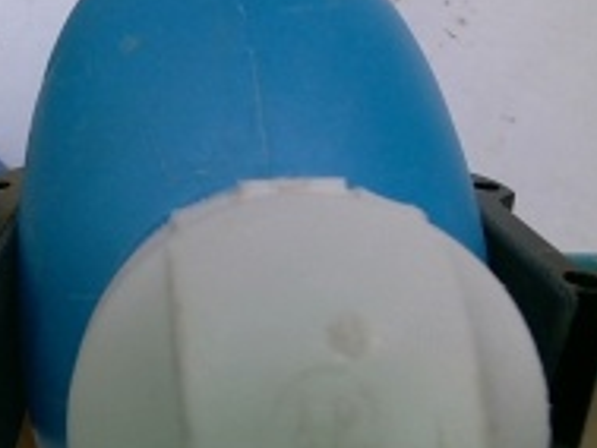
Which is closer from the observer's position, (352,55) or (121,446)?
(121,446)

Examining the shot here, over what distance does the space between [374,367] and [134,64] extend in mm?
50

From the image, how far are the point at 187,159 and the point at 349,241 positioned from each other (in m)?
0.024

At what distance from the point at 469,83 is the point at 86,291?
41.1 cm

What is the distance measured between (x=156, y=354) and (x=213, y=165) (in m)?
0.027

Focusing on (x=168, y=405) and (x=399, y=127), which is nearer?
(x=168, y=405)

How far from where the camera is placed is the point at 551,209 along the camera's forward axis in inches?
18.11

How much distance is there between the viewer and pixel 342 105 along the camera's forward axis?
8.7 centimetres

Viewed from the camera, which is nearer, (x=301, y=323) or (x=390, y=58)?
(x=301, y=323)

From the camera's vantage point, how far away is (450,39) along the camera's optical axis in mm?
455

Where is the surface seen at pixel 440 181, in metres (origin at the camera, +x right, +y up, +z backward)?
(0.018, 0.006, -0.093)

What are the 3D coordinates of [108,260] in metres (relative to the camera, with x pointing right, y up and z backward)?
(-0.022, -0.004, -0.079)

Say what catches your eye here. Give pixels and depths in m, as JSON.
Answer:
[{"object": "bottle", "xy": [238, 140], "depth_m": 0.081}, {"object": "white cap", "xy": [307, 383], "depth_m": 0.058}]

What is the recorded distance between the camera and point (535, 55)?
1.507 feet

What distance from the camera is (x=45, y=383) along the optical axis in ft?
0.275

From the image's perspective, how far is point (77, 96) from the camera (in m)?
0.088

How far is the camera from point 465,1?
45.6 cm

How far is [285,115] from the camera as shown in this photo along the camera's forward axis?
83 millimetres
